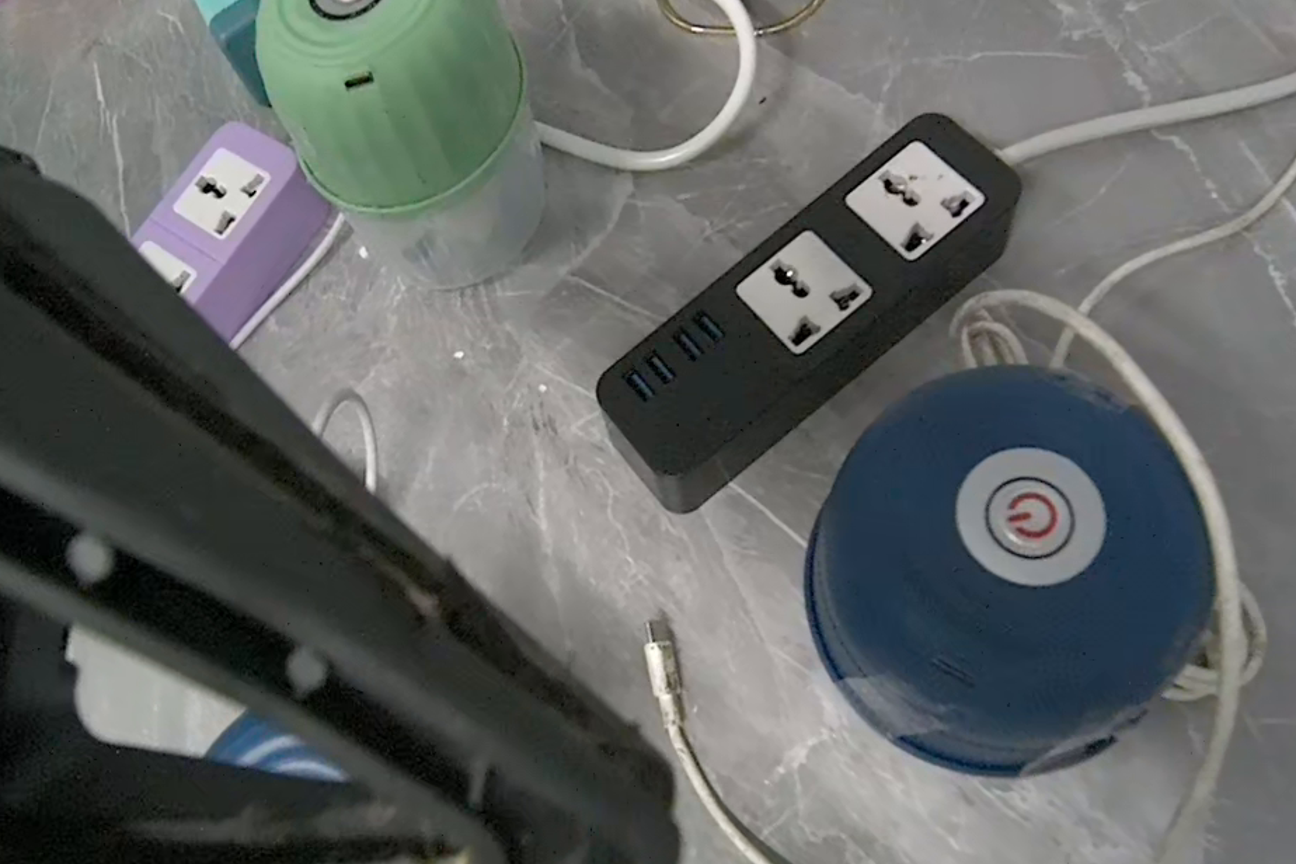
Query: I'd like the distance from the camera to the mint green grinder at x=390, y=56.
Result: 29.6 centimeters
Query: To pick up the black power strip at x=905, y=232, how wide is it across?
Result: 5.5 centimeters
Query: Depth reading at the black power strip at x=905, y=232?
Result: 32.6 centimeters
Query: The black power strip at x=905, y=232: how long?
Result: 16.1 centimeters
